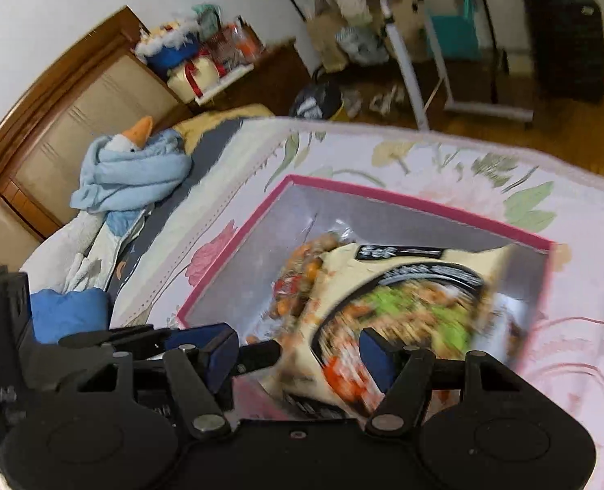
[request] What's the camera depth reading for the spot at (382, 363)? In m, please. Tell me briefly.
[reply] I'd say 0.106 metres.
[request] How far away does the spot at (386, 346) sit from the point where this was shot? In m, please. Tell me briefly.
[reply] The depth is 0.108 metres.
[request] Give the depth of the spot at (403, 378) relative to the camera. In m, please. Tell me briefly.
[reply] Roughly 0.074 metres from the viewpoint.
[request] Estimate the true distance between the spot at (403, 378) and the spot at (487, 94). In m, please. Tell me briefly.
[reply] 1.369 metres
